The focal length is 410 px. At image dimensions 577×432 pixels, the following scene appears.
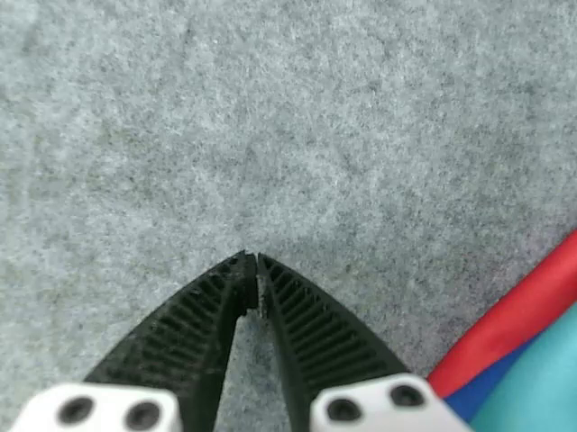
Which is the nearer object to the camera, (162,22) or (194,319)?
(194,319)

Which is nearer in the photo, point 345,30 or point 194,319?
point 194,319

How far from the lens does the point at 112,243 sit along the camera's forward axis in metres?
0.127

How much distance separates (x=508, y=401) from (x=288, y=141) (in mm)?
92

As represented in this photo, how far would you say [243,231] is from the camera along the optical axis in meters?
0.131

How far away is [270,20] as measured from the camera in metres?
0.135

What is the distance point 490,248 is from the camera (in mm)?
138

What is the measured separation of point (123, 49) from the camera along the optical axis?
0.130 metres

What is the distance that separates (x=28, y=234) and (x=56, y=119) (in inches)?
1.44

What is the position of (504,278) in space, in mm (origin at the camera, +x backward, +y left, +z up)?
(-138, -74, -23)

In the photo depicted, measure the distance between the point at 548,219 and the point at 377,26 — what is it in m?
0.088

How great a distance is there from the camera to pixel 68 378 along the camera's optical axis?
4.87 inches

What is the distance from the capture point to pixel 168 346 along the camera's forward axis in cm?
8.8

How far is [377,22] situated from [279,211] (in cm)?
7.2

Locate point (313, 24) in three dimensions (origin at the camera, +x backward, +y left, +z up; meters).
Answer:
(-0.136, -0.010, 0.062)

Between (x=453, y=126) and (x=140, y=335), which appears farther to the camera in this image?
(x=453, y=126)

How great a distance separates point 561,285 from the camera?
0.127 meters

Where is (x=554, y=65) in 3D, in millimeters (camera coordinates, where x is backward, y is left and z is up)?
(-144, -95, 51)

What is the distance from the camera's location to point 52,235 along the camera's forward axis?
126 mm

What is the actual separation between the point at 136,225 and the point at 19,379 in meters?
0.057
